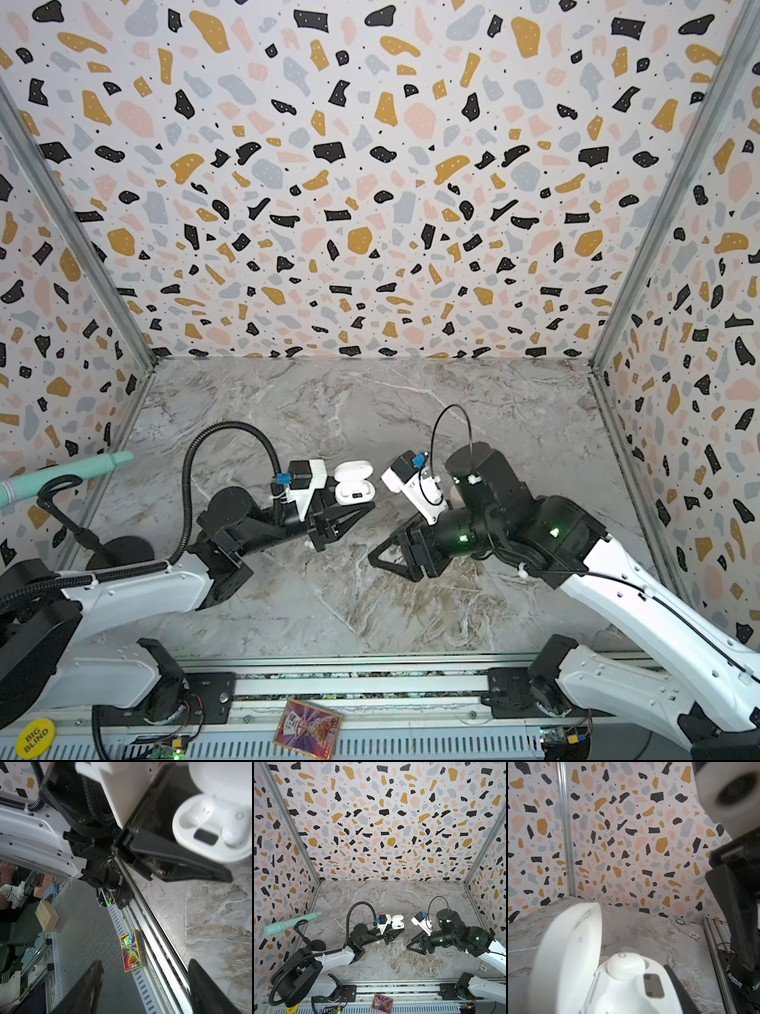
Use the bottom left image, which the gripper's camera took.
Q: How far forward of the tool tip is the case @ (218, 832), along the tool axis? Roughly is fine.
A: 4 centimetres
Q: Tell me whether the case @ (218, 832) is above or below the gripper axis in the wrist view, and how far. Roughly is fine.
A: Up: 8 centimetres
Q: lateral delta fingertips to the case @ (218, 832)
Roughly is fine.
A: Right: 5 centimetres
